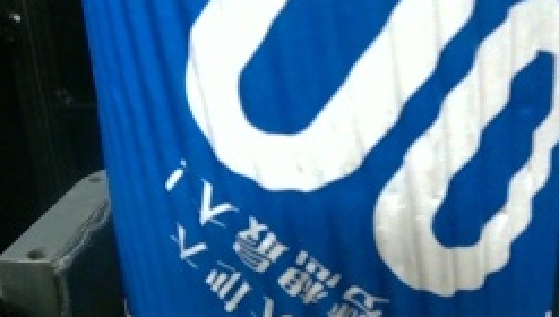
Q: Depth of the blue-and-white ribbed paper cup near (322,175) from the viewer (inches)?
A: Approximately 2.0 in
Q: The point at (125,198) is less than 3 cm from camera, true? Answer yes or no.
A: No
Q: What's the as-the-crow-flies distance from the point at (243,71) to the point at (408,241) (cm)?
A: Approximately 2.5 cm
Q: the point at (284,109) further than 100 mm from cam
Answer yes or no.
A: No
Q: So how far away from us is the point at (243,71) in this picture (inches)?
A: Approximately 1.9 in
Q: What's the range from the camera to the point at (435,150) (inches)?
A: Approximately 2.0 in
